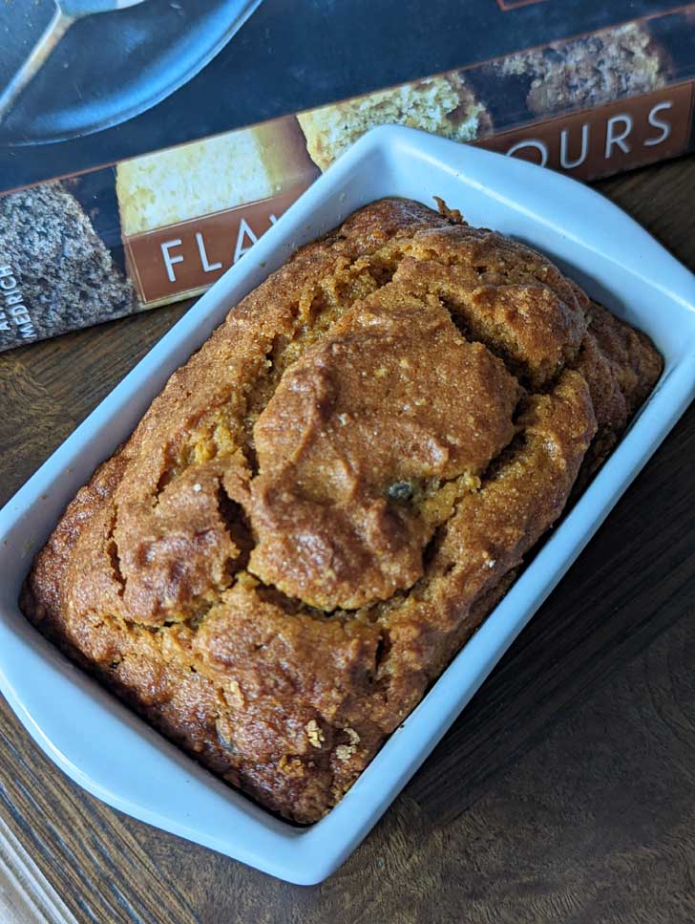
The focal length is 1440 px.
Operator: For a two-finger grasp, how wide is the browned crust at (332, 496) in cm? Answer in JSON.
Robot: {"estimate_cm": 9.3}
